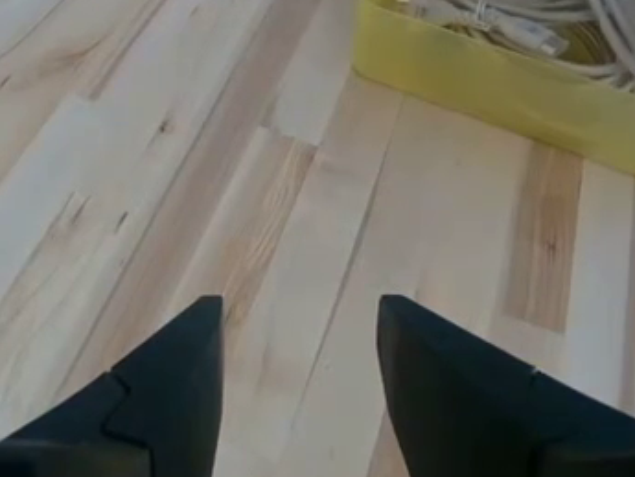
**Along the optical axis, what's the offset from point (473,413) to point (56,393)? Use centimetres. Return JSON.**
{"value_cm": 22.8}

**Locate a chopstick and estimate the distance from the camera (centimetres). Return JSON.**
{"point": null, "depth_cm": null}

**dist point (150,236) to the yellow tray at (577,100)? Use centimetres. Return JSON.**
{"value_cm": 29.3}

